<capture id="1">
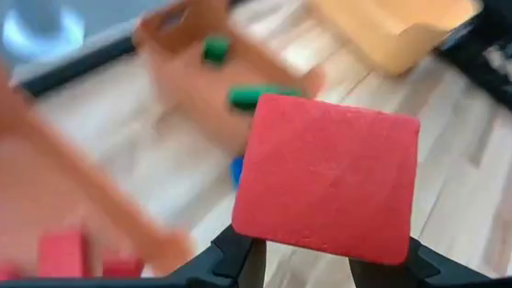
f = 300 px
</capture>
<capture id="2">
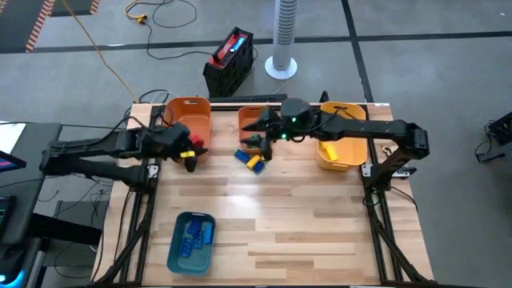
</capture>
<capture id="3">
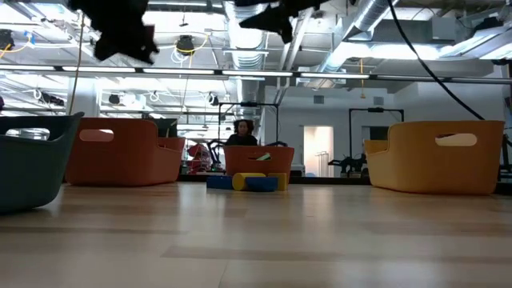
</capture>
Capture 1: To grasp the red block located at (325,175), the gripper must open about 4.0 cm.
